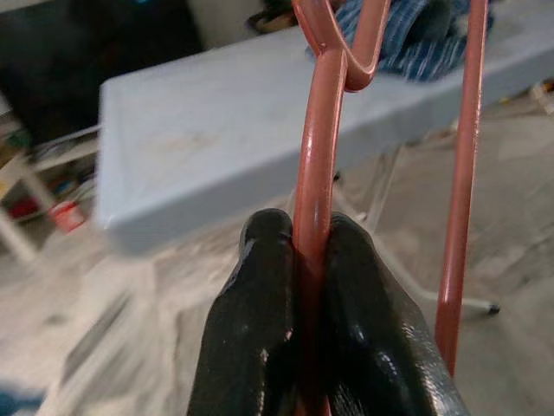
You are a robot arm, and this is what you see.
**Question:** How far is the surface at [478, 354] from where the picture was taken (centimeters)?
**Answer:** 85.4

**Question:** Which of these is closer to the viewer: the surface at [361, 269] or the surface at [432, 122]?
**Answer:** surface at [361, 269]

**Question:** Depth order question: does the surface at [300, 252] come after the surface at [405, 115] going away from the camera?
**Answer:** Nope

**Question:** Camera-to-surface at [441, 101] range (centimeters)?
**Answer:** 36.4

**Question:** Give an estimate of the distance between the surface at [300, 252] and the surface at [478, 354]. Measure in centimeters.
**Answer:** 97.8

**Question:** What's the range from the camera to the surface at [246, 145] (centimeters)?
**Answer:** 33.9

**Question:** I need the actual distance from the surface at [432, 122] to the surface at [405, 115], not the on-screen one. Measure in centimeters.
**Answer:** 4.0

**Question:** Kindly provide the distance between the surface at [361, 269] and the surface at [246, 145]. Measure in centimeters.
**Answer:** 28.5

